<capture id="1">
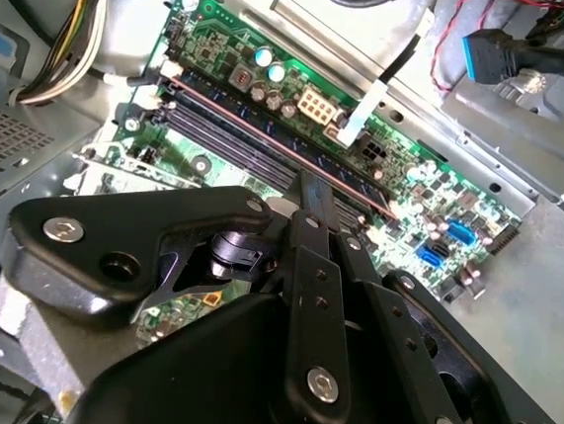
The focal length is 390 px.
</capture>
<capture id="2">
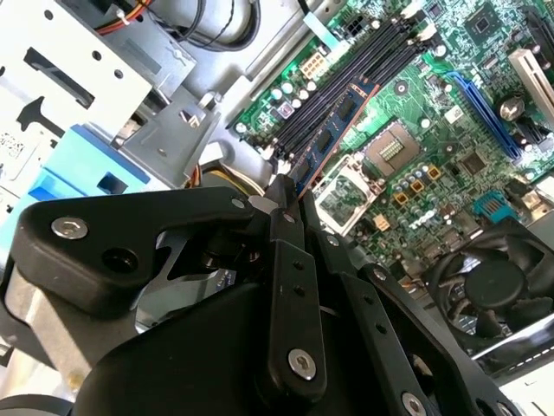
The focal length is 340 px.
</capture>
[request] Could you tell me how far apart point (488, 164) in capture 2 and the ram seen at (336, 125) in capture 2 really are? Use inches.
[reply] 9.5
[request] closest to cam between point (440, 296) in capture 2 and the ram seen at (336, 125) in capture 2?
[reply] ram seen at (336, 125) in capture 2
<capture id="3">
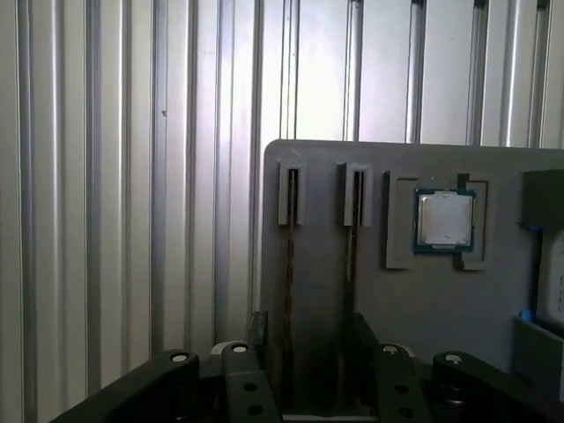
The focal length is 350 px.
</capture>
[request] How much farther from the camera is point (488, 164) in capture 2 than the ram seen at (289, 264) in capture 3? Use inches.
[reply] 4.4
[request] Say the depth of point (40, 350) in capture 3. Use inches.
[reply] 8.6
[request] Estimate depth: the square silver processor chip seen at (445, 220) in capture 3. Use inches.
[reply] 7.9
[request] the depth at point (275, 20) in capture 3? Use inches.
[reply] 8.3
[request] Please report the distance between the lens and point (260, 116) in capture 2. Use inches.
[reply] 11.6
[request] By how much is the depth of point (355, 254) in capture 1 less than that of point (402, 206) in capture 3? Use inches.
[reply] 3.2
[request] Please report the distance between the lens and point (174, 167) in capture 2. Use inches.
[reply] 7.3
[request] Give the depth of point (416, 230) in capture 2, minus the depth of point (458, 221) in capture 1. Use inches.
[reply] 4.2
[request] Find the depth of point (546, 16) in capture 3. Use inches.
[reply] 8.5
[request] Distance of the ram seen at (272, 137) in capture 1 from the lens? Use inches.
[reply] 7.7
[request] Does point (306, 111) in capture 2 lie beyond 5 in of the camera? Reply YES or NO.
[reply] YES
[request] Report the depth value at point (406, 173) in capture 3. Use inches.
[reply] 8.0
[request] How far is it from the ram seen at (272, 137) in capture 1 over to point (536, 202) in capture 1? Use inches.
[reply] 7.4
